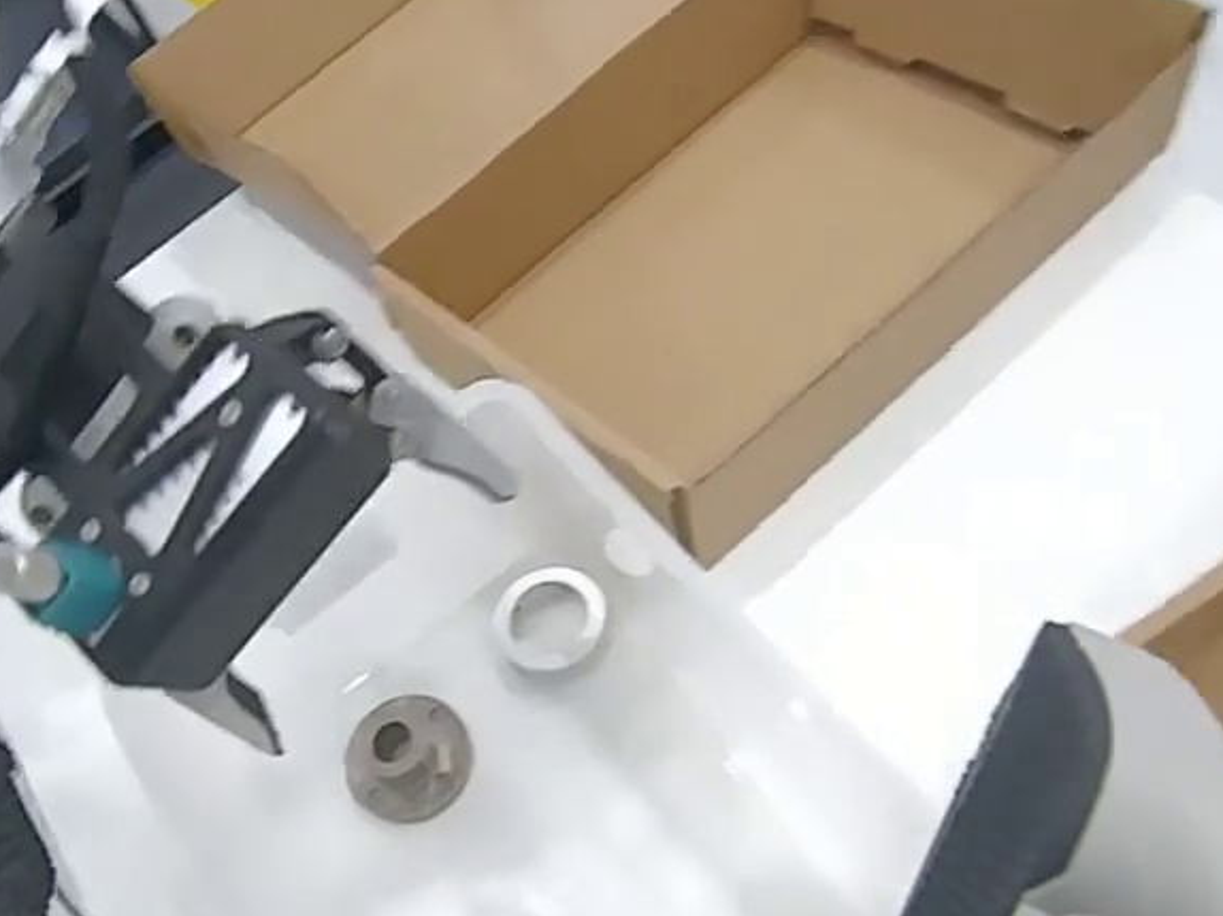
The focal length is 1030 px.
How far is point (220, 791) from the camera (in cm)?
45.1
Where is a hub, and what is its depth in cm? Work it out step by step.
Location: (410, 763)
Edges: (361, 808), (454, 715)
Apparent size = sqrt((454 - 361)^2 + (808 - 715)^2) = 132 px
True size ≈ 5.4 cm
Depth = focal length * true size / apparent size = 1030 * 5.4 / 132 = 42.1 cm
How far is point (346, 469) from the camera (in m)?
0.188
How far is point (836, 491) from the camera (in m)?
0.437
